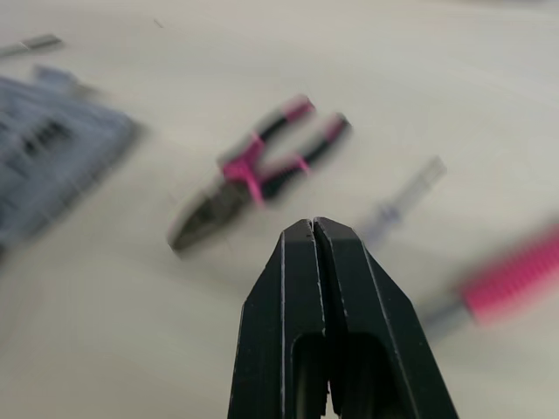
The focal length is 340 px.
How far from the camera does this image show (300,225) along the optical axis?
86 mm

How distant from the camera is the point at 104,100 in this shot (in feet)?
0.973

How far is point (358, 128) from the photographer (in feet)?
0.875

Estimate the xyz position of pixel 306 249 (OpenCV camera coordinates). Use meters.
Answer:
(0.006, 0.009, 0.074)

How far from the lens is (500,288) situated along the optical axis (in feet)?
0.566

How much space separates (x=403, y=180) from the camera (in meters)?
0.232

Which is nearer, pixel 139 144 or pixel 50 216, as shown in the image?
pixel 50 216

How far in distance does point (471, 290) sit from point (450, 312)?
1.5cm

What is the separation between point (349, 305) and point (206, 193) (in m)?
0.188

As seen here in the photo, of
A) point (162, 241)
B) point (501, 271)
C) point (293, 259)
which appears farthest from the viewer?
point (162, 241)

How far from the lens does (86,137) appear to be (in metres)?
0.263

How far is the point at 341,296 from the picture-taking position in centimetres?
6.2

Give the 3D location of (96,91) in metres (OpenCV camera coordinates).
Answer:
(-0.165, -0.106, 0.307)

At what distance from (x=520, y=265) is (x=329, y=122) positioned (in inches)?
6.41

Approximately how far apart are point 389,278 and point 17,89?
360 mm

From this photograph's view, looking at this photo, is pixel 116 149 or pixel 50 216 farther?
pixel 116 149

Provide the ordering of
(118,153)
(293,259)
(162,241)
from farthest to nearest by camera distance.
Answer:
(118,153) → (162,241) → (293,259)

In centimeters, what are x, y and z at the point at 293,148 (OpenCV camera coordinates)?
(1.2, -4.5, 25.6)

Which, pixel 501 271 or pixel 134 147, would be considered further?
pixel 134 147

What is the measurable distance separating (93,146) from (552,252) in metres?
0.307

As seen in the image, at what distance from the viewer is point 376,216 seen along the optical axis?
0.702 ft

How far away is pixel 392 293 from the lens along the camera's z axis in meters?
0.064

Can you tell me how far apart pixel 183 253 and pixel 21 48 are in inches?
13.27
